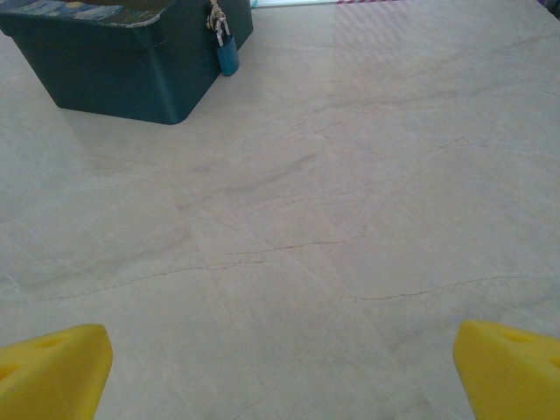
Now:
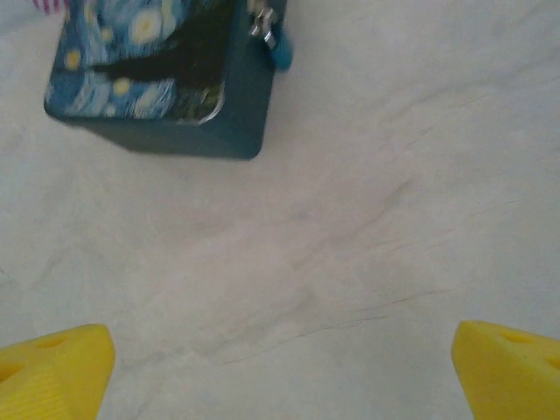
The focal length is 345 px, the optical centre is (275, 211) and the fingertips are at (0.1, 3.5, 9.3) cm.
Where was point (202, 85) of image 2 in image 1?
[145, 9]
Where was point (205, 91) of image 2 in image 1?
[145, 12]
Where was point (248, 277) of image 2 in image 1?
[124, 214]
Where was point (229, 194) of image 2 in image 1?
[140, 146]
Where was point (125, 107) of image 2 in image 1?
[69, 13]
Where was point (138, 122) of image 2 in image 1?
[74, 21]
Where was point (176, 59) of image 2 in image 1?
out of view
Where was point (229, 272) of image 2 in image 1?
[106, 208]
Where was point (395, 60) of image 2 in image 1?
[319, 82]
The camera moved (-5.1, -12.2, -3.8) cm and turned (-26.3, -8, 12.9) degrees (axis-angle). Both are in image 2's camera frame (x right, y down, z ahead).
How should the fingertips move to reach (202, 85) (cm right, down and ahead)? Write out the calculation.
Match in image 1: (145, 9)
Lens distortion: small
Corrected for the turn = (145, 9) rotated by (26.3, 8, -12.9) degrees = (68, -224)
Parallax in y = -224 - 85 = -309 px
Pixels from centre = -224 - 211 = -435 px
Depth = (focal length * move down - pixels from centre * move ahead) / parallax = (345 * (-12.2) - (-435) * (-3.8)) / (-309) = (-4209 - 1653) / (-309) = -5862 / (-309) = 19.0 cm
Right of the camera = (x - centre x) * depth / focal length = (202 - 275) * 19.0 / 345 = -4.0 cm
Down from the camera = (y - centre y) * depth / focal length = (85 - 211) * 19.0 / 345 = -6.9 cm
Offset = (right, down, depth) - fingertips = (-4.0, -6.9, 19.0) - (0.1, 3.5, 9.3) = (-4.1, -10.4, 9.7) cm
Would the fingertips close on that exact spot? no
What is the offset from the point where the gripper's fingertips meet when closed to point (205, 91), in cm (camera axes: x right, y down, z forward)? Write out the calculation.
Match in image 1: (145, 12)
Lens distortion: small
Corrected for the turn = (145, 12) rotated by (26.3, 8, -12.9) degrees = (70, -218)
Parallax in y = -218 - 91 = -309 px
Pixels from centre = -218 - 211 = -429 px
Depth = (focal length * move down - pixels from centre * move ahead) / parallax = (345 * (-12.2) - (-429) * (-3.8)) / (-309) = (-4209 - 1630.2) / (-309) = -5839.2 / (-309) = 18.9 cm
Right of the camera = (x - centre x) * depth / focal length = (205 - 275) * 18.9 / 345 = -3.8 cm
Down from the camera = (y - centre y) * depth / focal length = (91 - 211) * 18.9 / 345 = -6.6 cm
Offset = (right, down, depth) - fingertips = (-3.8, -6.6, 18.9) - (0.1, 3.5, 9.3) = (-3.9, -10.1, 9.6) cm
Would the fingertips close on that exact spot? no
